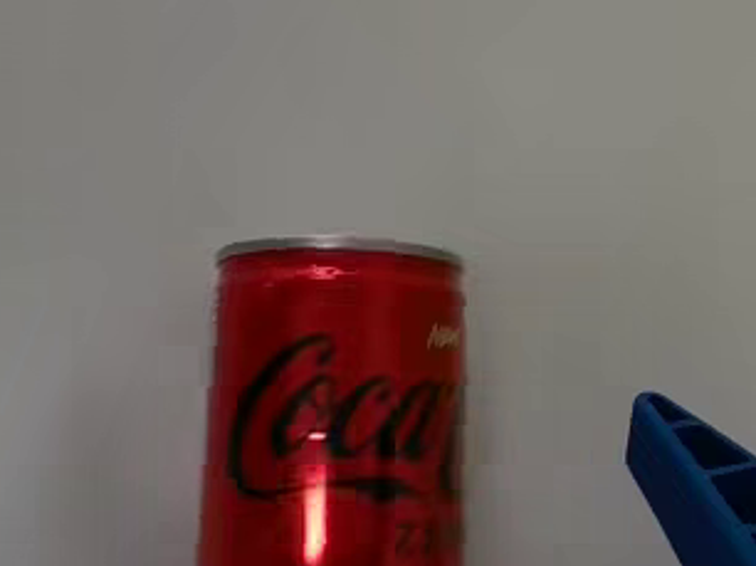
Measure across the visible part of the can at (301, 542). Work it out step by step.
Actual size ≈ 4.8 cm
Opposite edges: (199, 540), (461, 547)
Apparent size = √((461 − 199)² + (547 − 540)²) = 262 px
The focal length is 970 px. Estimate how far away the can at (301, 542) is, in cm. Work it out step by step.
Distance from the camera = focal length × actual size ÷ apparent size = 970 × 4.8 ÷ 262 = 17.8 cm
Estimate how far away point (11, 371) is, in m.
0.22
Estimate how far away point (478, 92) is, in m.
0.25
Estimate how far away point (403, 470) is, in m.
0.17
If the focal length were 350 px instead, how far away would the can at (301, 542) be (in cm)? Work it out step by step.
Distance from the camera = focal length × actual size ÷ apparent size = 350 × 4.8 ÷ 262 = 6.4 cm
